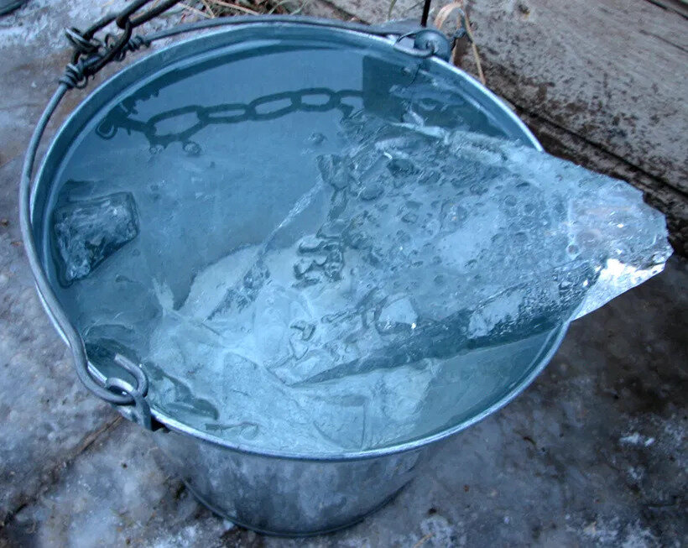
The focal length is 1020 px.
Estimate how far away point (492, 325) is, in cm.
55.0
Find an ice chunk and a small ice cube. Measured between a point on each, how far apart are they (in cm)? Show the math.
Ice chunk: at (390, 289), depth ≈ 58.4 cm
Small ice cube: at (92, 232), depth ≈ 57.3 cm
Difference in the image plane ≈ 17.0 cm
Depth difference = 58.4 - 57.3 = 1.1 cm
Distance = √(difference in the image plane² + depth difference²) = √(17.0² + 1.1²) = 17.0 cm
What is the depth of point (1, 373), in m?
0.697
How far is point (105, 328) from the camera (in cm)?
55.1
